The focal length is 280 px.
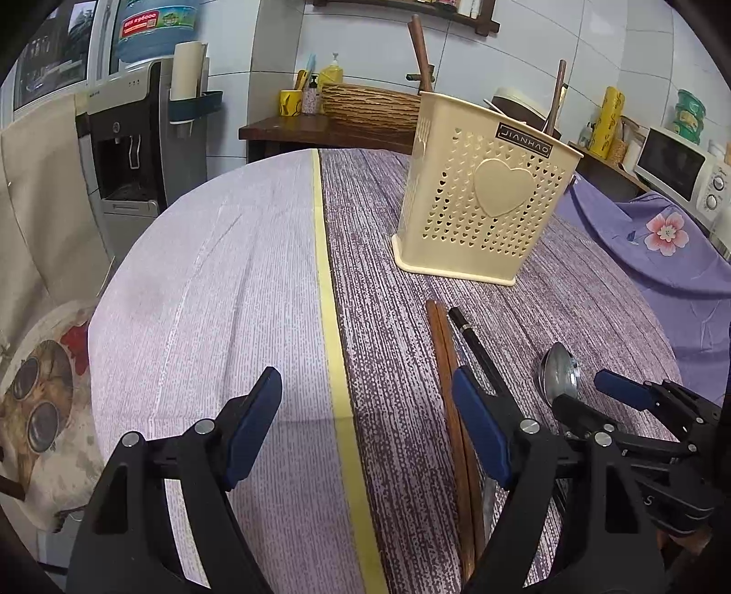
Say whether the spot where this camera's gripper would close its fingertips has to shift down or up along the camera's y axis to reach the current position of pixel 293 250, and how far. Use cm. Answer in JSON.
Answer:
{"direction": "up", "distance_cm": 7.6}

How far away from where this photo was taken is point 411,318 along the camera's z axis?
8.36 inches

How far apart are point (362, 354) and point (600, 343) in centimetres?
26.0

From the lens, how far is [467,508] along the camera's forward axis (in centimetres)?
11.1

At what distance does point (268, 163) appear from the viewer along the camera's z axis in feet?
1.360

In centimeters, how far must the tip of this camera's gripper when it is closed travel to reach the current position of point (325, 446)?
5.0

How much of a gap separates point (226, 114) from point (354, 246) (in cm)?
80.7

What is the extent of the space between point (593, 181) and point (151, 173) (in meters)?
1.763

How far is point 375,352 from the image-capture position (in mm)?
184

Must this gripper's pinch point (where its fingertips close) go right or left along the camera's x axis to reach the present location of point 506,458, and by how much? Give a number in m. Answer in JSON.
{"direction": "right", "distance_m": 0.041}

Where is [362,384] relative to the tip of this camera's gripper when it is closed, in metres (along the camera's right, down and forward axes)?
(-0.002, 0.019, 0.035)

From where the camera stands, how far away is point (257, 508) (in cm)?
10.0

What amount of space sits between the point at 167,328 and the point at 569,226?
2.246 feet

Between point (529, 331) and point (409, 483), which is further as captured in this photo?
point (529, 331)

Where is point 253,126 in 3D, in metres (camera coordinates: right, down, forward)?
(-0.341, -0.515, 0.699)

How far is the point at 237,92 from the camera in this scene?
64.0cm

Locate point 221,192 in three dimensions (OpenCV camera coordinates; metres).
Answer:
(-0.191, -0.136, 0.321)

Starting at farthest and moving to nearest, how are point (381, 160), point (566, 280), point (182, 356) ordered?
1. point (381, 160)
2. point (566, 280)
3. point (182, 356)

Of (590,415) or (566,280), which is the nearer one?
(590,415)

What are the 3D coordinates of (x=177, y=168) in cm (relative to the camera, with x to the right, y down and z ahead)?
(-56.8, -38.1, 64.4)

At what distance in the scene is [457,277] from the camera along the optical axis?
258mm

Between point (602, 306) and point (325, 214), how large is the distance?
0.380 metres

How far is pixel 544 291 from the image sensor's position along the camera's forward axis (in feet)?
0.897

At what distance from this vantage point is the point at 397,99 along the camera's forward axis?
2.074ft

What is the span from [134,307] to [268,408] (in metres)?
0.169

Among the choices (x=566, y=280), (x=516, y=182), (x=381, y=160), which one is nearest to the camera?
(x=516, y=182)

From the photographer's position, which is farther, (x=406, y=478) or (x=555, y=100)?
(x=555, y=100)
